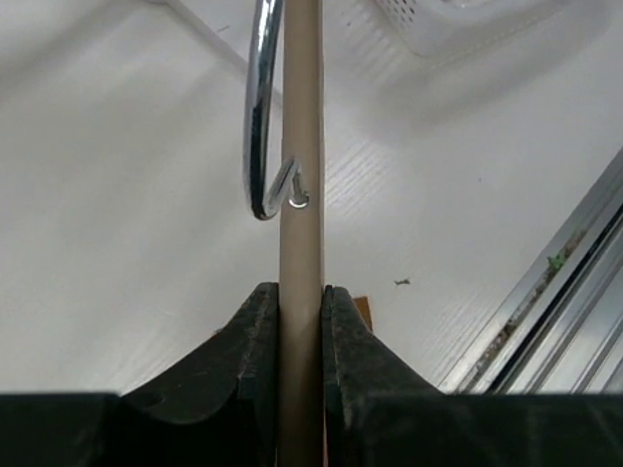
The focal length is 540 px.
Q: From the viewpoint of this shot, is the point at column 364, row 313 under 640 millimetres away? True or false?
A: True.
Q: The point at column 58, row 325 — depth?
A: 381 millimetres.
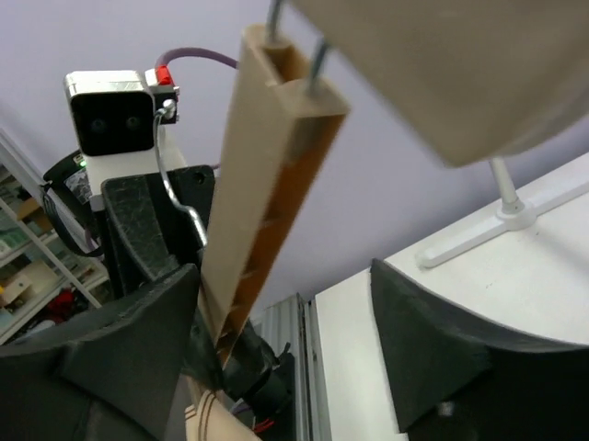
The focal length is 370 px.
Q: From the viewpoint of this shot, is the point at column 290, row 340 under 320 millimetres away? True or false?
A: False.
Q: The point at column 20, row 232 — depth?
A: 2314 millimetres.
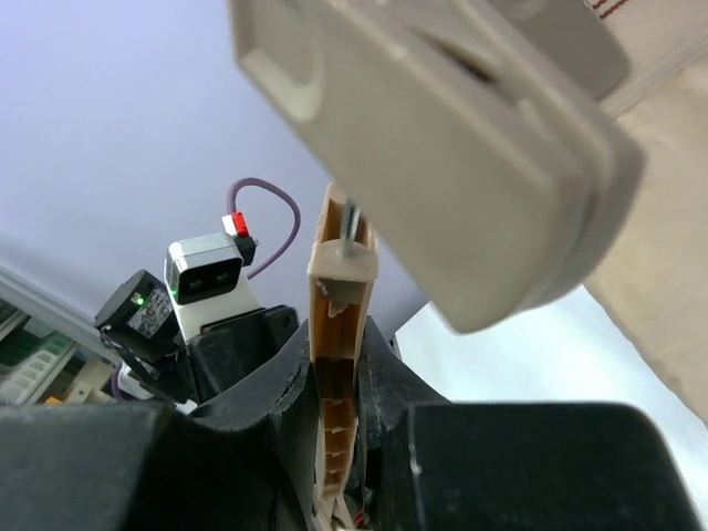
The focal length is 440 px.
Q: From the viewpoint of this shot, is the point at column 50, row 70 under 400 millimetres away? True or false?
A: False.
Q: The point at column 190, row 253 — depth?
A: 277 millimetres.
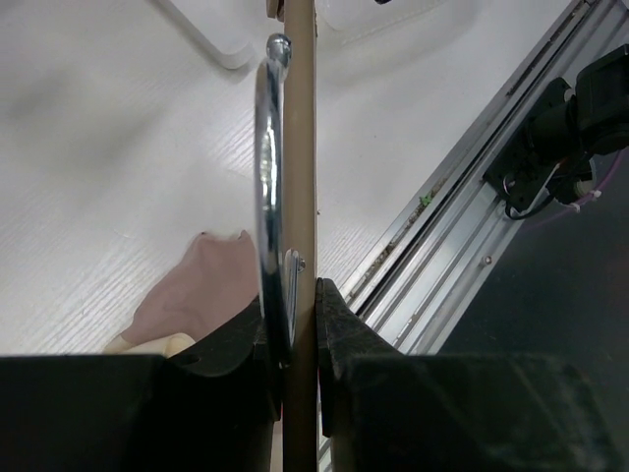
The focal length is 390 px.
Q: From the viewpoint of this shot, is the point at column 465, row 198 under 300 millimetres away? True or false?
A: False.
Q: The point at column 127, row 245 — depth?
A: 336 millimetres.
